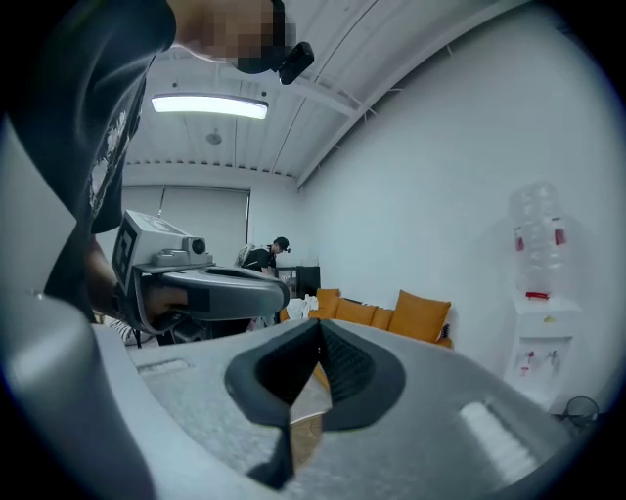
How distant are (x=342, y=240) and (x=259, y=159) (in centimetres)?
225.1

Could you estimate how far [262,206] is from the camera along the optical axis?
2.987 m

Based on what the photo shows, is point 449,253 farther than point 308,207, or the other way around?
point 308,207

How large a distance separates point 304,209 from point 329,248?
1.324 metres

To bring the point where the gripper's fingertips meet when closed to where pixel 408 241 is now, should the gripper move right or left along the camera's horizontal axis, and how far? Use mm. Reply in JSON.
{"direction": "right", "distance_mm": 817}

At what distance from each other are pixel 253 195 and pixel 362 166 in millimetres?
2272

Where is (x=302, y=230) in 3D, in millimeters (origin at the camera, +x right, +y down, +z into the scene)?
(-243, -341, 3236)

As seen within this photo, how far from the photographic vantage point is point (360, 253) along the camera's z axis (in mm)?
1668

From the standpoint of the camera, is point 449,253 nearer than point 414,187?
Yes

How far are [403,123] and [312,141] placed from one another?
1525 millimetres

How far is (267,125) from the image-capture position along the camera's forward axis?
69.76 inches

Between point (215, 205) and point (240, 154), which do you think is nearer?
point (240, 154)

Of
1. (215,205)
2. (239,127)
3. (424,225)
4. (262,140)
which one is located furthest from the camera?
(215,205)

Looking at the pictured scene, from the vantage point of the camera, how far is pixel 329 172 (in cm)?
232.4

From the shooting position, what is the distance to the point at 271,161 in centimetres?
264.4

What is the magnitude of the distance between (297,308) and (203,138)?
310.0 centimetres

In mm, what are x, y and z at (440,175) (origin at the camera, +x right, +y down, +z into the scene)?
(963, -541, 849)

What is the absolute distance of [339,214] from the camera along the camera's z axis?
2048 mm

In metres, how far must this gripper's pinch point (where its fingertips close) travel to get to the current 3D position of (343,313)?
1.623

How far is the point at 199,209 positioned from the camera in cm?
257.5

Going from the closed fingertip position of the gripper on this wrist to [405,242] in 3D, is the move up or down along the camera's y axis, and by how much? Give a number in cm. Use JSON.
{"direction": "up", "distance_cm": 8.5}

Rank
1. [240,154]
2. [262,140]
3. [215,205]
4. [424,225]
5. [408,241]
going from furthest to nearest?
1. [215,205]
2. [240,154]
3. [262,140]
4. [408,241]
5. [424,225]

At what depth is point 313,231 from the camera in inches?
109.23

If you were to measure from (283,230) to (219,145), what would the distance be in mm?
2044

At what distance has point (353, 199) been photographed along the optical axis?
5.869ft

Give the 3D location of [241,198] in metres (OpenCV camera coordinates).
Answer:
(-1.604, -1.055, 2.988)

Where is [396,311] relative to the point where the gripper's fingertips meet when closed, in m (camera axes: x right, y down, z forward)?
(0.696, 0.487, 0.969)
